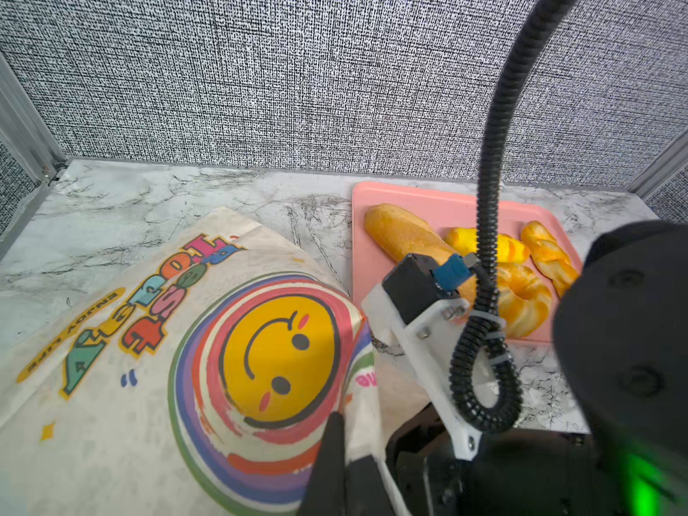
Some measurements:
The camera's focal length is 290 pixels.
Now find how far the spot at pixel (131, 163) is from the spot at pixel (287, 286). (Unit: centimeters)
Around 47 centimeters

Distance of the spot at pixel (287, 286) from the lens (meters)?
Around 0.15 meters

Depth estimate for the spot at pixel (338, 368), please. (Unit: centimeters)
Around 12 centimeters

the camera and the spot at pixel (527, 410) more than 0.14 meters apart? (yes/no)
Yes

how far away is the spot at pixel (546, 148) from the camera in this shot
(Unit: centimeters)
Around 59 centimeters

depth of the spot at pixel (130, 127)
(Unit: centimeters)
Around 46 centimeters

